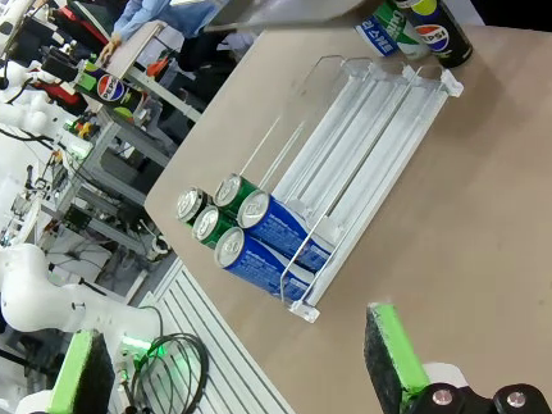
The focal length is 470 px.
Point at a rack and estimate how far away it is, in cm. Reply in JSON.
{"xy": [337, 150], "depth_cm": 71.3}
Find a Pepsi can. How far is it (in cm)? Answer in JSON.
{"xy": [242, 254], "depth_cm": 53.0}
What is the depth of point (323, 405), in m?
0.509
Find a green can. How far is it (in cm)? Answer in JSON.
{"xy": [211, 224], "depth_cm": 59.9}
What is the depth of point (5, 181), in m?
2.608
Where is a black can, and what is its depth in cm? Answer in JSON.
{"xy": [419, 3], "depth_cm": 54.6}
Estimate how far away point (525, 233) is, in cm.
43.4
